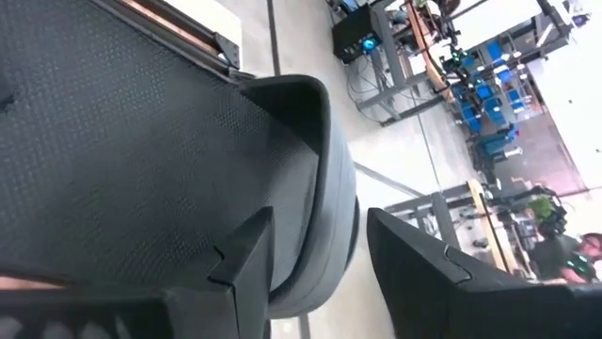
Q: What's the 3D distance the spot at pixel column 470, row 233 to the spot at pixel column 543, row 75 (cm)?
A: Approximately 327.9cm.
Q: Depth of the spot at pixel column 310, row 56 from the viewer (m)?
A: Approximately 2.859m.
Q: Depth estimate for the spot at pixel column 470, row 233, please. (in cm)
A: Approximately 272.7cm.
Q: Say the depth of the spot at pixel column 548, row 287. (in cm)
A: Approximately 3.9cm.
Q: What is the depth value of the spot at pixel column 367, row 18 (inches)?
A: Approximately 125.0in.
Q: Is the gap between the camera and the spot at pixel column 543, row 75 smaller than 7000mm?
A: Yes.
